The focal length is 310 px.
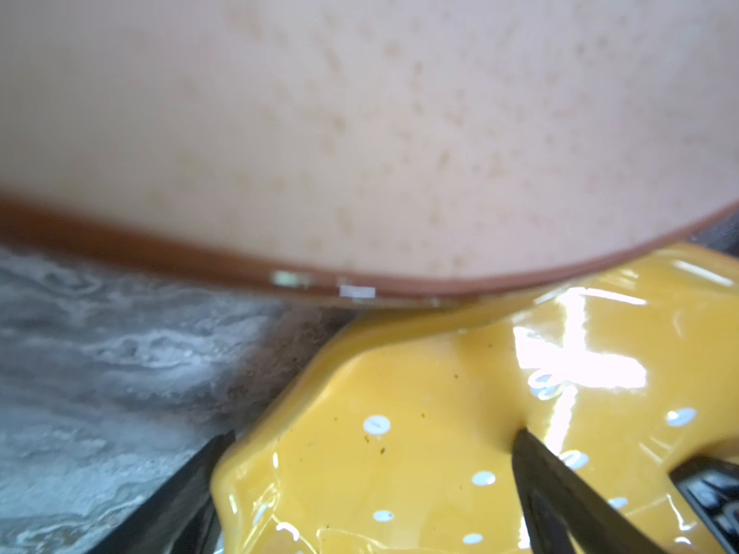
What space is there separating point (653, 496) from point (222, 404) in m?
0.173

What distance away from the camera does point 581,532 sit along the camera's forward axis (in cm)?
6.4

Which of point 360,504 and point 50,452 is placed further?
point 360,504

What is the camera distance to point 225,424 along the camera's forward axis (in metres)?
0.096

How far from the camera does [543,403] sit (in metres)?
0.098

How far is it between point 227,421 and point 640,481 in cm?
15.8

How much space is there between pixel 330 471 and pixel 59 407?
0.224 feet

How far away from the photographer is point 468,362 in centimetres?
8.6

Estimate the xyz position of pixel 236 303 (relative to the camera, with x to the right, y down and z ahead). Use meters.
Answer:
(-0.029, 0.005, 0.068)

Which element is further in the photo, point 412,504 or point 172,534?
point 412,504

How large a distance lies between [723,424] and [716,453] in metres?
0.016

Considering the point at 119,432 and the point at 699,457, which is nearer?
the point at 119,432

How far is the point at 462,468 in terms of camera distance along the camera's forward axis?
104 mm

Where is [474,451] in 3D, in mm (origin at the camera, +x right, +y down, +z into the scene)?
(34, 53, 101)

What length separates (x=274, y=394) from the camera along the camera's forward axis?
3.76 inches

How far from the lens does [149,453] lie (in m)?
0.092

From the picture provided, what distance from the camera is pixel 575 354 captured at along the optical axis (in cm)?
9.2

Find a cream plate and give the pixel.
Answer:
(366,120)
